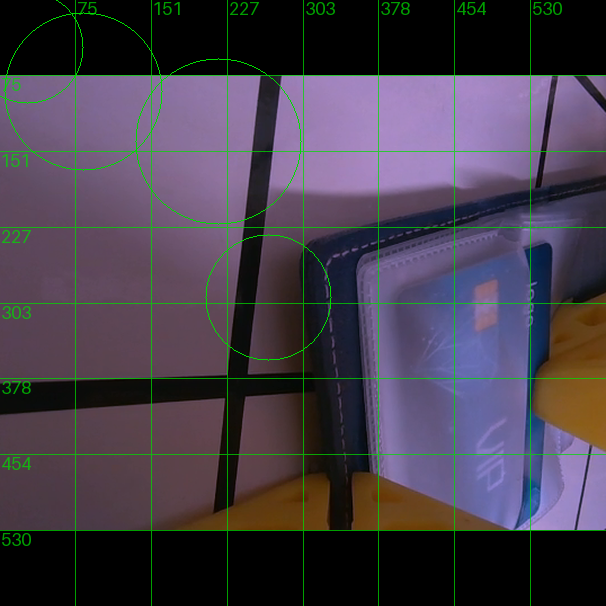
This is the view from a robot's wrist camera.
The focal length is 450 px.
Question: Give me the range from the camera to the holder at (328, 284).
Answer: 7.6 centimeters

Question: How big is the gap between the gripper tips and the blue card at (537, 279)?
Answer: 7.7 centimeters

